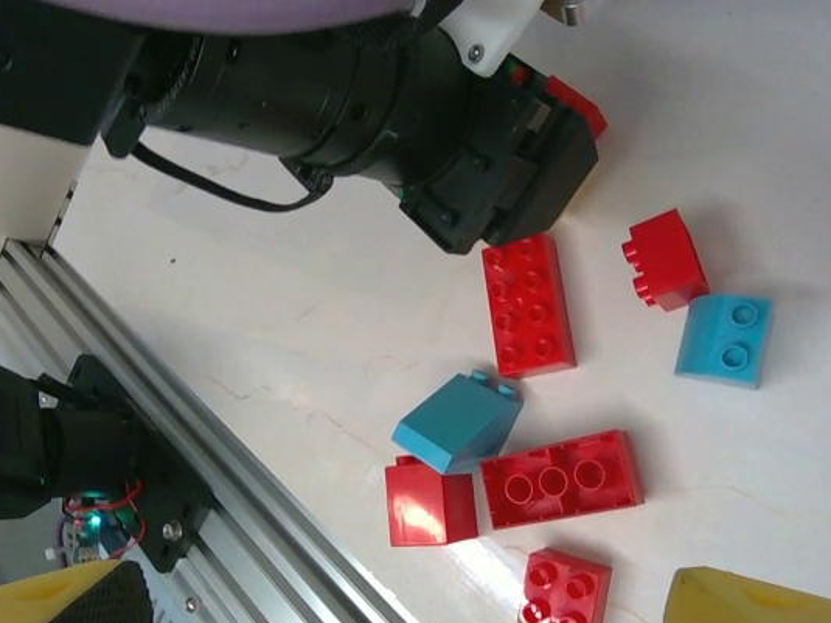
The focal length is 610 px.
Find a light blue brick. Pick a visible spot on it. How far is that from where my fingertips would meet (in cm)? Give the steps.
Where the fingertips would meet: pixel (404, 591), depth ≈ 9.4 cm
Light blue brick: pixel (726, 337), depth ≈ 22.6 cm
Forward = object depth - fingertip depth = 22.6 - 9.4 = 13.2 cm
Right of the fingertips ≈ 12.1 cm
Down from the fingertips ≈ -4.7 cm
Distance = sqrt(forward^2 + right^2 + down^2) = sqrt(13.2^2 + 12.1^2 + (-4.7)^2) = 18.5 cm
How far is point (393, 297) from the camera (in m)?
0.35
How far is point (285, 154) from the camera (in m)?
0.19
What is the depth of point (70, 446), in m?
0.40
